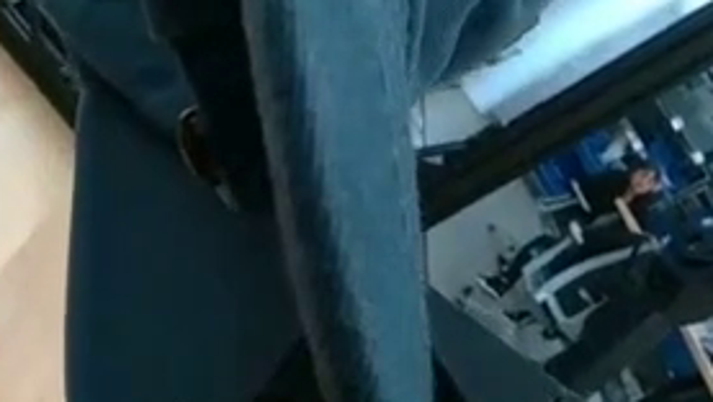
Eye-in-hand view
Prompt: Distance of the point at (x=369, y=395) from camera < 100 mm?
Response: yes

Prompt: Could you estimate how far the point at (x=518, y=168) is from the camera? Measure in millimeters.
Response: about 701 mm

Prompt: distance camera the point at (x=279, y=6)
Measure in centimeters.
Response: about 7 cm

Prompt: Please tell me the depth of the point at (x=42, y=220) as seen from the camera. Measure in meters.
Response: about 0.61 m

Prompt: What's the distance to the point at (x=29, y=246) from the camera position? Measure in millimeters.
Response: about 579 mm

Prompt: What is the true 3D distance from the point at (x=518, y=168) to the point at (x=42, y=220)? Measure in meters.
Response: about 0.38 m

